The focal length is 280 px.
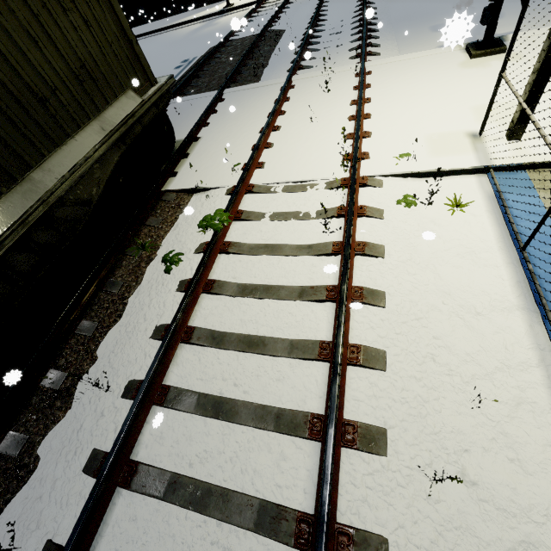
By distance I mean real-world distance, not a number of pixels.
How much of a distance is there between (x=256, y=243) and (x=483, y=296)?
310cm

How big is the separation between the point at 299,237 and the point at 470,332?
2.52 m

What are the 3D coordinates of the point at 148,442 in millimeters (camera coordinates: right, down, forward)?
(-1367, 1793, 2965)

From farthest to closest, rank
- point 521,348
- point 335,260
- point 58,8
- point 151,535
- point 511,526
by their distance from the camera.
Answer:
point 58,8 > point 335,260 > point 521,348 > point 151,535 > point 511,526

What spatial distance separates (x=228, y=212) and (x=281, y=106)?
430 cm

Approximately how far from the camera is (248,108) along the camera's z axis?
7.75 m

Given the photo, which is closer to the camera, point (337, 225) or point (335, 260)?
point (335, 260)

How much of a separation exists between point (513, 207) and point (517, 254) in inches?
34.6

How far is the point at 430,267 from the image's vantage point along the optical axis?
360cm

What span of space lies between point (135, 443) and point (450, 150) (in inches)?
243

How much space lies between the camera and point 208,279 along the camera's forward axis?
4.07 m

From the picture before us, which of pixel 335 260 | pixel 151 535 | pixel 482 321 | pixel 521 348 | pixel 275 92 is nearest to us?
pixel 151 535

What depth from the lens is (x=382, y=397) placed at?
9.01ft

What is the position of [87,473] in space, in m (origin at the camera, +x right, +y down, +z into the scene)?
(-1.97, 2.07, 2.88)

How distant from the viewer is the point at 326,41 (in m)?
10.1

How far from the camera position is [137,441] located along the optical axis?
9.84 ft

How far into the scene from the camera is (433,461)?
2.42 metres

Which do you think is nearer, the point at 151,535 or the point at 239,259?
the point at 151,535

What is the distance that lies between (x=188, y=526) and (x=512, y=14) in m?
14.0

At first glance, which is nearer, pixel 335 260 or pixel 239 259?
pixel 335 260

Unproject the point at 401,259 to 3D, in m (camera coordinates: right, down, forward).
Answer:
(1.69, -0.21, 3.69)

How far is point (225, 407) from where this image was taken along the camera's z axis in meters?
2.99

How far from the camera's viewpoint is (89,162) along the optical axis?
4.38m
